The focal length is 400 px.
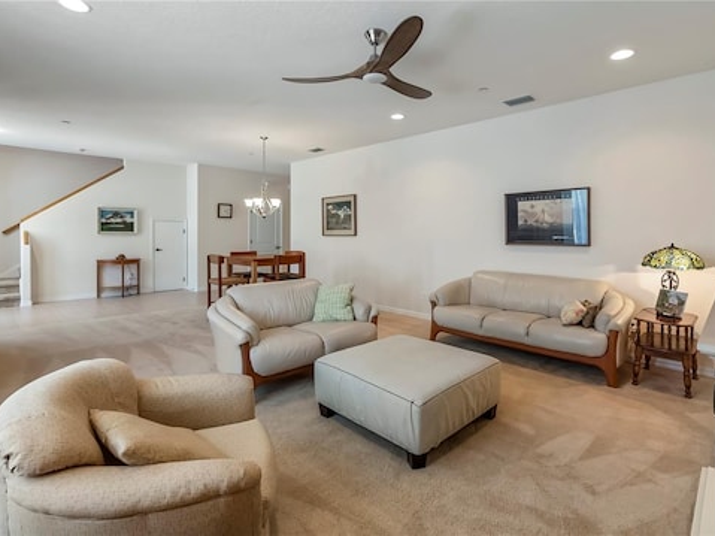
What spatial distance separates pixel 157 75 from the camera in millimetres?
3712

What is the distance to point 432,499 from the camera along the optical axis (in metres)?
1.96

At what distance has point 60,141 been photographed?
672cm

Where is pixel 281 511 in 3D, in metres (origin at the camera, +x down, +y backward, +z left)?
(1.14, -1.90, 0.35)

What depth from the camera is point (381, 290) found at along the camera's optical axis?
6539 millimetres

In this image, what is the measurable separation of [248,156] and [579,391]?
654cm

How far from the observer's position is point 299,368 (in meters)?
3.33

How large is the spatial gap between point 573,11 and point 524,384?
9.09 feet

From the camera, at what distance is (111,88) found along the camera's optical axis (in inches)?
162

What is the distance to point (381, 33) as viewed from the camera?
2.73m

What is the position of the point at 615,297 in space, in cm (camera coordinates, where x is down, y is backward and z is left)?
(28, -365, -244)

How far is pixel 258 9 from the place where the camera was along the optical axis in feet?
8.51

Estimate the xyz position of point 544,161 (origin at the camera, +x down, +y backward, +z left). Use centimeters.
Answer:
(-122, -449, -215)

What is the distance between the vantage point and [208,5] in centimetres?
256

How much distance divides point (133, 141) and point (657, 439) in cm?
741

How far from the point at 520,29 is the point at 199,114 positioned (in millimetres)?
3701

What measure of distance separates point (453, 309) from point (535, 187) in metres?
1.73

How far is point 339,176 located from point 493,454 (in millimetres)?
5603

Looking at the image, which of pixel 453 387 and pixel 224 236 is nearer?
pixel 453 387

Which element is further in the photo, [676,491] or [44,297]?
[44,297]

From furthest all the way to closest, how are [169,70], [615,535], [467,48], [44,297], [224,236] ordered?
[224,236], [44,297], [169,70], [467,48], [615,535]

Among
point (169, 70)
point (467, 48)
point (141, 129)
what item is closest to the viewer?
point (467, 48)

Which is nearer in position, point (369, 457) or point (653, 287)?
point (369, 457)
